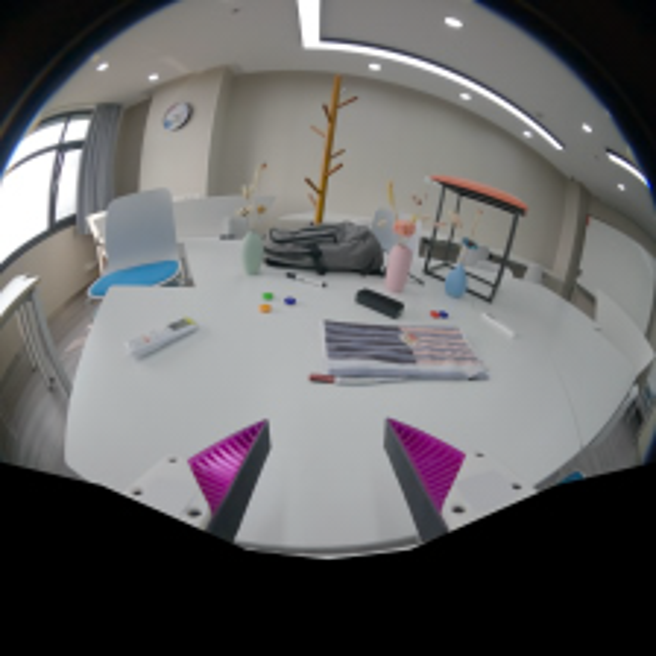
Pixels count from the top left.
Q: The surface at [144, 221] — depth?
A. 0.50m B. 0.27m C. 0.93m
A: C
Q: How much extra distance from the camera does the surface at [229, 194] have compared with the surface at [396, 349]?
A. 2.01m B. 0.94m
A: A
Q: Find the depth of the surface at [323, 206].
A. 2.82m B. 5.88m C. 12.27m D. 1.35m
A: D
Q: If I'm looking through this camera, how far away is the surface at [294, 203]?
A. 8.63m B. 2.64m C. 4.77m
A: B
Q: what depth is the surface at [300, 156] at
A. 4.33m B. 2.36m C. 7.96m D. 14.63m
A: B
